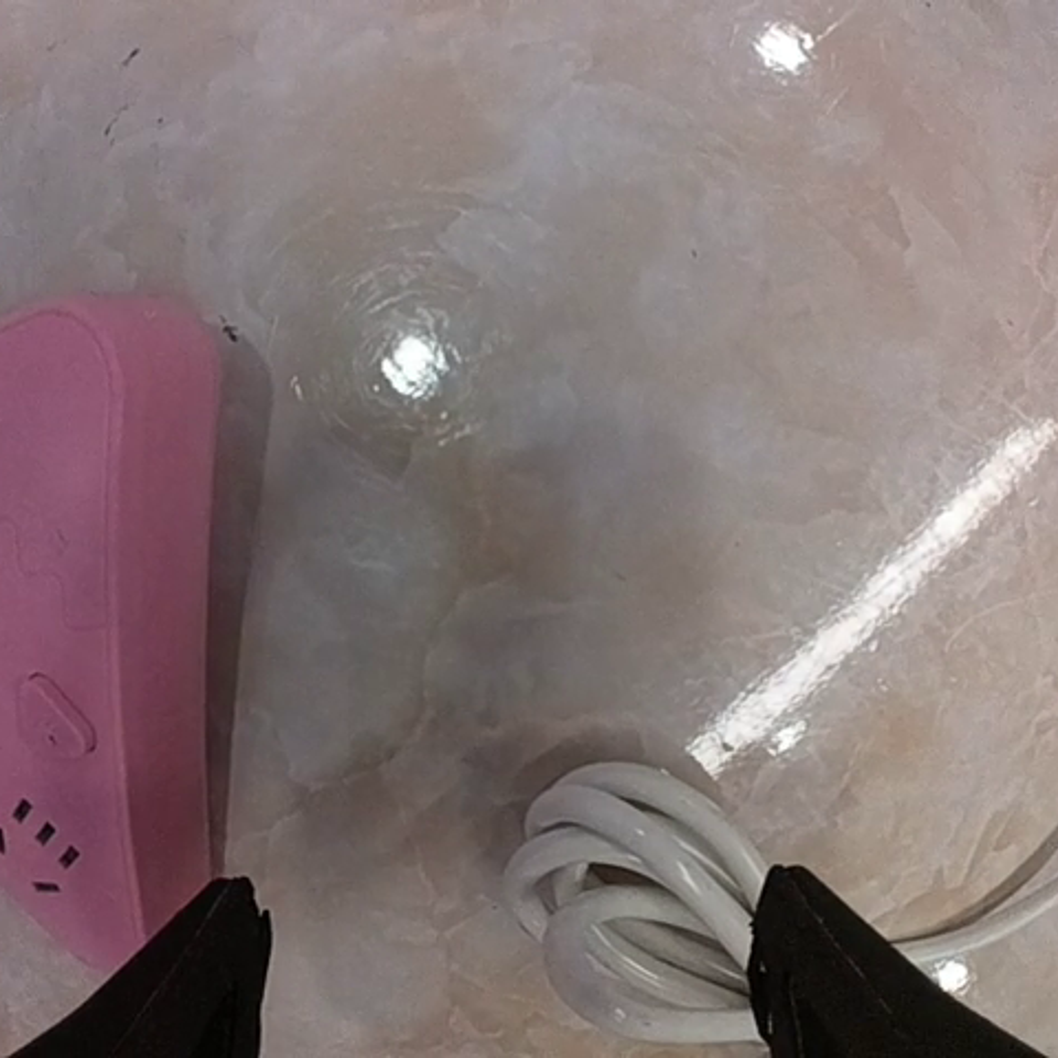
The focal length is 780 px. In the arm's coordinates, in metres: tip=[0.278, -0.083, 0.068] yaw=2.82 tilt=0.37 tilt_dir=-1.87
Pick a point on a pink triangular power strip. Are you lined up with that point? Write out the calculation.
Pink triangular power strip: pixel (3, 505)
Going straight down, the gripper lands at: (507, 749)
Gap right in the picture: about -0.079 m
Gap up in the picture: about 0.055 m
Picture right, in the arm's axes = (cos(yaw), sin(yaw)) = (cos(2.82), sin(2.82)) = (-0.949, 0.316)
Picture up, in the arm's axes = (-sin(yaw), cos(yaw)) = (-0.316, -0.949)
Move = gap right * picture right + gap up * picture up = -0.079 * (-0.949, 0.316) + 0.055 * (-0.316, -0.949) = (0.058, -0.077) m
New position = tip + move = (0.278, -0.083) + (0.058, -0.077) = (0.336, -0.160) m
Distance to move = sqrt(0.058^2 + (-0.077)^2) = 0.096 m
Lined up (within 0.02 m)? 0.096 >= 0.02, so no
